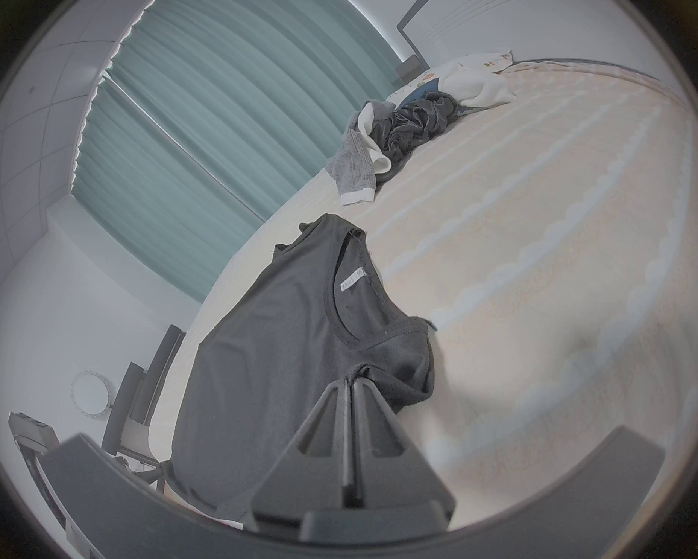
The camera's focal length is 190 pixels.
Along the camera's viewing axis, point [491, 283] is 12cm out.
Out of point [399, 311] and point [521, 333], closest to the camera is point [521, 333].
Relative to the camera, point [308, 369] sits at a depth of 17cm.
The depth of point [297, 341] is 21cm.
For point [176, 255] versus point [366, 347], the deeper object is point [176, 255].
Point [491, 283] and point [399, 311] sit about 7cm from each other.
